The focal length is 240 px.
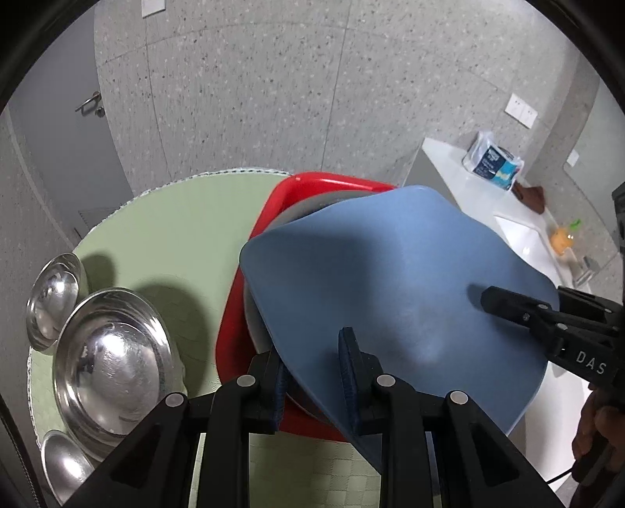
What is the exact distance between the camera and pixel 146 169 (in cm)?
76.0

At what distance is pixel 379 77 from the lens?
0.524 metres

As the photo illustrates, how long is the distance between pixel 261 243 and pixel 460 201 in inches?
24.98

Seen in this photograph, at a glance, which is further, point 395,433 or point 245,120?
point 245,120

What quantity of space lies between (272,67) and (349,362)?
2.478ft

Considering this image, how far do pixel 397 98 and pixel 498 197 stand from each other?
45.8 cm

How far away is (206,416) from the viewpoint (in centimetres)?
6.6

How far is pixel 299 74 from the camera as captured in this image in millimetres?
528

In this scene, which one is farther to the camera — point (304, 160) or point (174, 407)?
point (304, 160)

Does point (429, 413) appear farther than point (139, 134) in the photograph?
No

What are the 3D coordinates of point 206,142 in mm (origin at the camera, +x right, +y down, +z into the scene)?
(-371, -452, 705)

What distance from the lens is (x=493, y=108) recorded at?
518 millimetres

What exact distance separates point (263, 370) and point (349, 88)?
2.483 ft

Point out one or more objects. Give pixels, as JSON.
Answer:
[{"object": "red basin", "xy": [234, 313]}]

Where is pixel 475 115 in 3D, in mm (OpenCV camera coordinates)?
(549, -534, 562)

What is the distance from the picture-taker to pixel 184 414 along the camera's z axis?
0.203 feet

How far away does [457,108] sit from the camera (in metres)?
0.560

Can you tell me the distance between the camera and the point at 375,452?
7.7 cm
